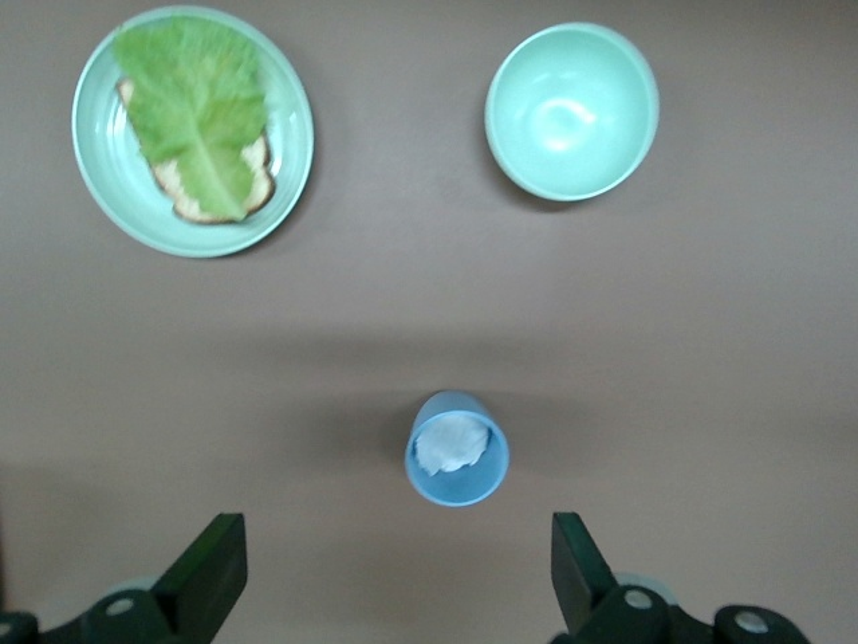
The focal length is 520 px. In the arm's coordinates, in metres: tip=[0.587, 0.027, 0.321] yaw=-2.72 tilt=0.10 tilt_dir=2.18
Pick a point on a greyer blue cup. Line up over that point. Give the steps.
Greyer blue cup: at (465, 486)
Spot straight below the gripper: (415, 330)
Gap right in the picture ≈ 0.041 m
Gap up in the picture ≈ -0.122 m
Picture right, in the arm's axes = (cos(yaw), sin(yaw)) = (cos(-2.72), sin(-2.72)) = (-0.912, -0.409)
Picture up, in the arm's axes = (-sin(yaw), cos(yaw)) = (0.409, -0.912)
Move = gap right × picture right + gap up × picture up = 0.041 × (-0.912, -0.409) + (-0.122) × (0.409, -0.912) = (-0.087, 0.094) m
New position = tip + move = (0.587, 0.027) + (-0.087, 0.094) = (0.500, 0.121) m
Distance to move = √((-0.087)² + 0.094²) = 0.128 m
Lined up before the move (within 0.02 m)? 0.128 ≥ 0.02, so no
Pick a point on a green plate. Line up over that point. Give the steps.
Green plate: at (117, 175)
Spot straight below the gripper: (415, 330)
Gap right in the picture ≈ -0.252 m
Gap up in the picture ≈ 0.146 m
Picture right, in the arm's axes = (cos(yaw), sin(yaw)) = (cos(-2.72), sin(-2.72)) = (-0.912, -0.409)
Picture up, in the arm's axes = (-sin(yaw), cos(yaw)) = (0.409, -0.912)
Move = gap right × picture right + gap up × picture up = -0.252 × (-0.912, -0.409) + 0.146 × (0.409, -0.912) = (0.290, -0.030) m
New position = tip + move = (0.587, 0.027) + (0.290, -0.030) = (0.877, -0.003) m
Distance to move = √(0.290² + (-0.030)²) = 0.292 m
Lined up before the move (within 0.02 m)? 0.292 ≥ 0.02, so no
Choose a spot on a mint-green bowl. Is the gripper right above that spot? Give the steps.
Mint-green bowl: at (573, 94)
Spot straight below the gripper: (415, 330)
Gap right in the picture ≈ 0.142 m
Gap up in the picture ≈ 0.205 m
Picture right, in the arm's axes = (cos(yaw), sin(yaw)) = (cos(-2.72), sin(-2.72)) = (-0.912, -0.409)
Picture up, in the arm's axes = (-sin(yaw), cos(yaw)) = (0.409, -0.912)
Move = gap right × picture right + gap up × picture up = 0.142 × (-0.912, -0.409) + 0.205 × (0.409, -0.912) = (-0.046, -0.245) m
New position = tip + move = (0.587, 0.027) + (-0.046, -0.245) = (0.541, -0.218) m
Distance to move = √((-0.046)² + (-0.245)²) = 0.249 m
Lined up (within 0.02 m)? 0.249 ≥ 0.02, so no
